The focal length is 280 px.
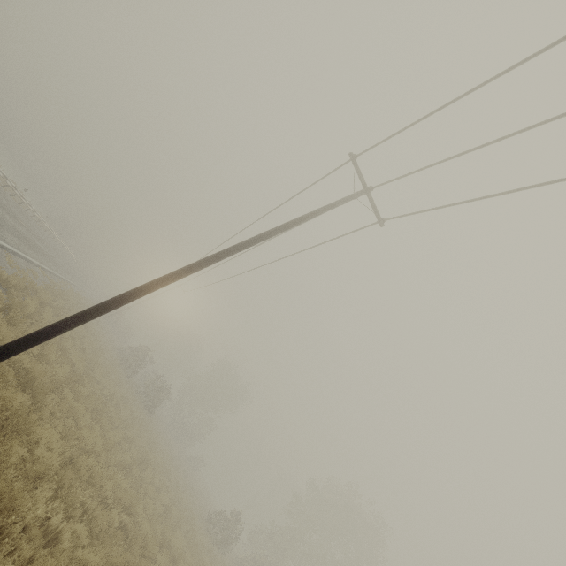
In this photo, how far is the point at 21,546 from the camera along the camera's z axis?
4426 mm

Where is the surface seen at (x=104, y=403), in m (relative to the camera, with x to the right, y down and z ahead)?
(-8.24, 5.58, 13.08)

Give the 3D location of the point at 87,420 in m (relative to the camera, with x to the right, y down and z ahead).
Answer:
(-6.99, 4.93, 10.15)

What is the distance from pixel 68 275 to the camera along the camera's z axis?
30.9m

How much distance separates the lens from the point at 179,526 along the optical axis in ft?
43.0

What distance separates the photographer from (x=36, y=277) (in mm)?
15977

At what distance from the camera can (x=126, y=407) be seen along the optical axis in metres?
18.0

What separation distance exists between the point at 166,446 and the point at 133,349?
10979mm

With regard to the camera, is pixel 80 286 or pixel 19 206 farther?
pixel 80 286

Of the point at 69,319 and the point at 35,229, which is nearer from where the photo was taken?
the point at 69,319

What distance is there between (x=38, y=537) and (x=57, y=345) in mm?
9204

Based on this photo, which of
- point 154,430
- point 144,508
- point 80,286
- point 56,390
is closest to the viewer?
point 56,390

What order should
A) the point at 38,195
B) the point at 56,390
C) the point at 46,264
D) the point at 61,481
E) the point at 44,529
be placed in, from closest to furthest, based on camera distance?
the point at 44,529 < the point at 61,481 < the point at 56,390 < the point at 46,264 < the point at 38,195

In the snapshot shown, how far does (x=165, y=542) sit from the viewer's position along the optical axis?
33.3 ft

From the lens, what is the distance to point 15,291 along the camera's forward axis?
1067cm

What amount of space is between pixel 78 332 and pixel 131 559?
1485 cm

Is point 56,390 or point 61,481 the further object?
point 56,390

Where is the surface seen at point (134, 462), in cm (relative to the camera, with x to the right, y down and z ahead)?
(-642, 776, 1227)

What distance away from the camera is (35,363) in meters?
8.09

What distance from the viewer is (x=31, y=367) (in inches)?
314

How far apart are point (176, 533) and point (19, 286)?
476 inches
